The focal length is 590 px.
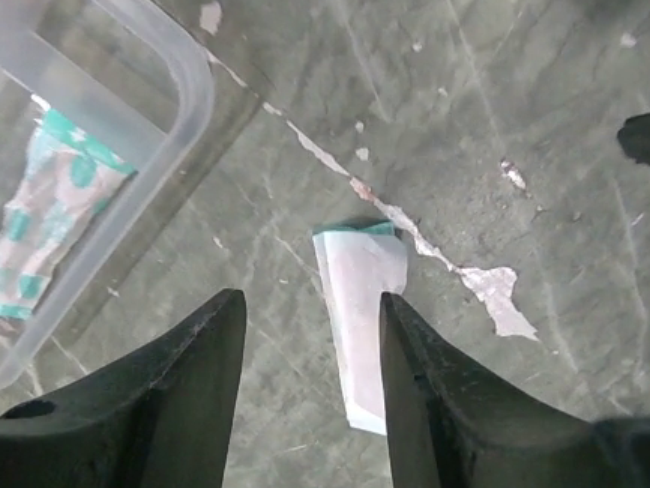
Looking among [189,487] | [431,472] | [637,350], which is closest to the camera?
[431,472]

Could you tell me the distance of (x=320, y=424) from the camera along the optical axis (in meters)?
0.236

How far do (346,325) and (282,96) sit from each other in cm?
8.0

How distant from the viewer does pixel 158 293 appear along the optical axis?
0.705 ft

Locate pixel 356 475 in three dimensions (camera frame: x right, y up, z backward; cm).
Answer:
(1.3, -9.7, -24.8)

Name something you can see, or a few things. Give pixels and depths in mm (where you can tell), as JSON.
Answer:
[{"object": "white packet", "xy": [359, 335], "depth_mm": 206}, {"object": "tabletop", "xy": [530, 33], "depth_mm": 162}, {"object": "clear box", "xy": [192, 93]}]

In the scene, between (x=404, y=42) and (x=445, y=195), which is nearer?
(x=404, y=42)

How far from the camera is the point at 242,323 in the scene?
0.464 feet

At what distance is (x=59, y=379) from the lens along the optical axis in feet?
0.783

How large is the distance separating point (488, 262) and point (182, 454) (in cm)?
13.4

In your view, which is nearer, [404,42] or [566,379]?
[404,42]

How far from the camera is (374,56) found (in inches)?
6.66

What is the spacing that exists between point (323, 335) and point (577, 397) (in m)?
0.098

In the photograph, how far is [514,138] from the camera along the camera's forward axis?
0.578 ft

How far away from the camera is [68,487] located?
2.04 inches

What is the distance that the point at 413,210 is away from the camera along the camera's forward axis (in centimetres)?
19.0

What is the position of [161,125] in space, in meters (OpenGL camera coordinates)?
(-0.051, 0.037, -0.184)

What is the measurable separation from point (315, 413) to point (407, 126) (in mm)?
120
